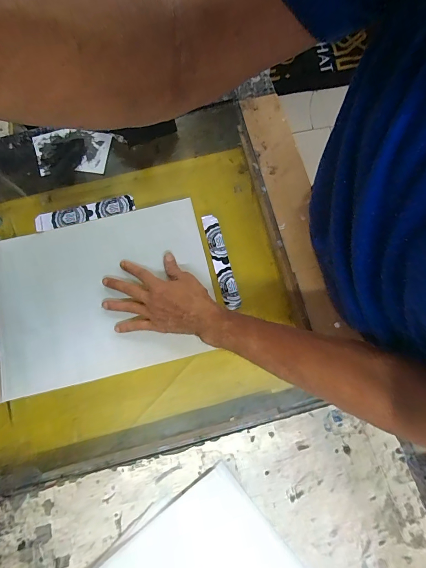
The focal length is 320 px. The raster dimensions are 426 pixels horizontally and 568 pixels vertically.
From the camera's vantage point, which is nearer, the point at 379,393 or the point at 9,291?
the point at 379,393

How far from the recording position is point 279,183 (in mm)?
537

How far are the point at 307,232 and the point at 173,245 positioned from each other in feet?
0.732

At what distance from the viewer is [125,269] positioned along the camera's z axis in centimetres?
51.0

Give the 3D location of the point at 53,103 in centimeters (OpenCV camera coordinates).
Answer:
(-8.8, -10.0, 15.6)

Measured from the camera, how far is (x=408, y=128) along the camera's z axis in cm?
19.8

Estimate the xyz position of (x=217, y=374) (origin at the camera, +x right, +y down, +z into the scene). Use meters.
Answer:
(0.004, 0.139, 0.557)

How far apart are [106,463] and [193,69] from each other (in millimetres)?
515

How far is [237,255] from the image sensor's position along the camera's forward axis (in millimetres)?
594

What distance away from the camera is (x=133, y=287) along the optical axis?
0.500m

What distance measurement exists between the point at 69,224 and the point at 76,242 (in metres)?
0.034

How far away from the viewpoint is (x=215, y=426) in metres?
0.516

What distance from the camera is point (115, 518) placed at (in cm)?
48.8

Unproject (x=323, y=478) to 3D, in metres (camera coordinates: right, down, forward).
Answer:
(0.148, 0.259, 0.508)

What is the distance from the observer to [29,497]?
481 mm

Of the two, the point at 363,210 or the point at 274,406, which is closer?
the point at 363,210

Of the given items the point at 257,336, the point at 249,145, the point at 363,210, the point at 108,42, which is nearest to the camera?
the point at 108,42

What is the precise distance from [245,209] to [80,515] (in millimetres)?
523

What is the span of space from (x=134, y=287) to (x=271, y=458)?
312 millimetres

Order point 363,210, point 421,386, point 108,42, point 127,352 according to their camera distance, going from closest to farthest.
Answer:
point 108,42 → point 363,210 → point 421,386 → point 127,352

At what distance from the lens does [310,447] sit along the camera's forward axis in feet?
1.675

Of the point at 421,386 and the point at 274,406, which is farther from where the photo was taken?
the point at 274,406

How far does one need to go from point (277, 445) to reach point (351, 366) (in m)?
0.205
